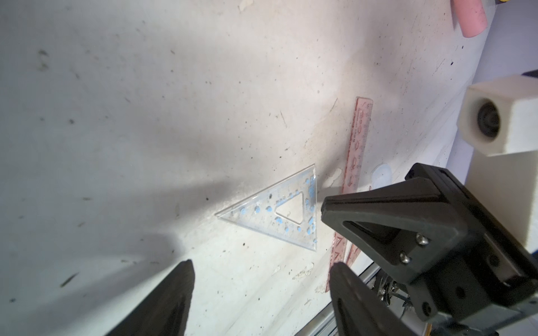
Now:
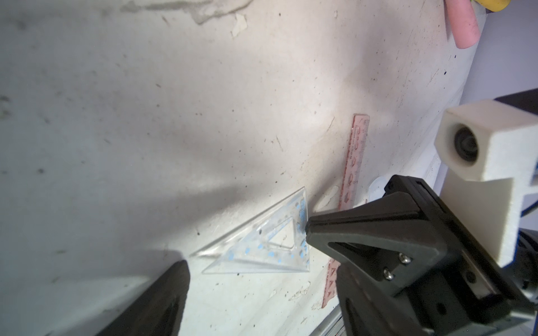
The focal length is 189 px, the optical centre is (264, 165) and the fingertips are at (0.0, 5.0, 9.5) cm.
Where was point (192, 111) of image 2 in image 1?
[202, 79]
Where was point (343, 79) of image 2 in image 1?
[345, 61]
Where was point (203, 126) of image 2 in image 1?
[212, 95]
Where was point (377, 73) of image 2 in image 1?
[380, 57]
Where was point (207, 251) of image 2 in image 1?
[216, 216]
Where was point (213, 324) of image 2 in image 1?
[220, 290]
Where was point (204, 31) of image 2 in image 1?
[213, 4]
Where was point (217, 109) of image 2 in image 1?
[225, 79]
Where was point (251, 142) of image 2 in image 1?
[256, 115]
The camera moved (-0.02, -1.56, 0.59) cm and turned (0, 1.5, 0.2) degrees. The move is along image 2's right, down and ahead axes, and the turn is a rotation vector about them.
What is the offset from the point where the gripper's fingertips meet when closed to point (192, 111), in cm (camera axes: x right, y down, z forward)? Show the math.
In image 1: (202, 79)
Lens distortion: small, but non-square pixels can throw off triangulation
Depth by eye ~ 8.1 cm
Right of the camera = (x - centre x) * depth / focal length = (192 - 264) * 8.1 / 189 = -3.1 cm
Down from the camera = (y - centre y) * depth / focal length = (111 - 165) * 8.1 / 189 = -2.3 cm
Offset = (right, down, depth) - fingertips = (-3.1, -2.3, 8.1) - (0.0, 5.0, 9.5) = (-3.1, -7.3, -1.4) cm
Would the fingertips close on that exact spot? no
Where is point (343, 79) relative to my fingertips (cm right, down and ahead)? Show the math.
In image 1: (345, 61)
Lens distortion: small
With the camera's turn undone = (345, 61) rotated by (0, -1.5, -0.2) degrees = (339, 62)
Disparity in y = 62 - 79 = -17 px
Pixels from centre = 62 - 165 = -103 px
Depth = (focal length * move down - pixels from centre * move ahead) / disparity = (189 * (-1.56) - (-103) * 0.59) / (-17) = (-294.84 - (-60.77)) / (-17) = -234.07 / (-17) = 13.8 cm
Right of the camera ~ 5.8 cm
Down from the camera ~ -5.9 cm
Offset = (right, down, depth) - fingertips = (5.8, -5.9, 13.8) - (0.0, 5.0, 9.5) = (5.8, -10.9, 4.3) cm
Would the fingertips close on that exact spot? no
